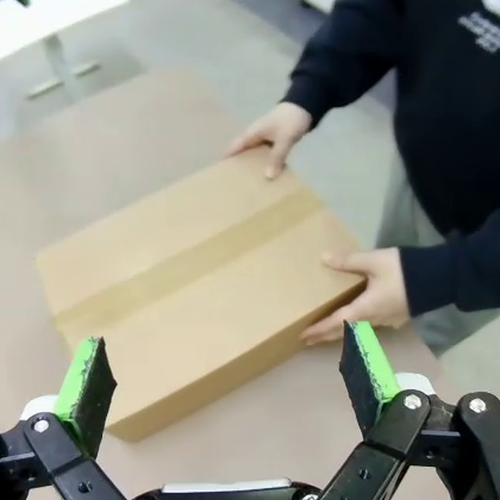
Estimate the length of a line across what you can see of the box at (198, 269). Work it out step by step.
Physical size ≈ 26.2 cm
Endpoints: (158, 191), (253, 377)
Apparent size = √((253 − 158)² + (377 − 191)²) = 209 px
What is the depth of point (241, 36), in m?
2.564
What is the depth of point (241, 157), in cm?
57.6
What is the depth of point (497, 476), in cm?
6.3
